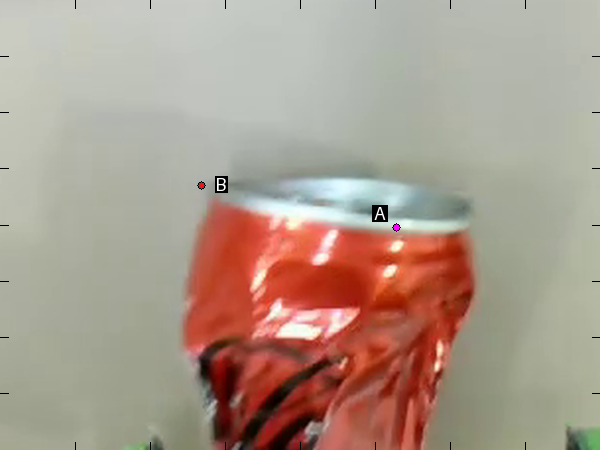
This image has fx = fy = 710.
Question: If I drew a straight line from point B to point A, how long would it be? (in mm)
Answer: That's roughly 62 mm.

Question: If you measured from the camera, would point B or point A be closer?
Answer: Should be point A.

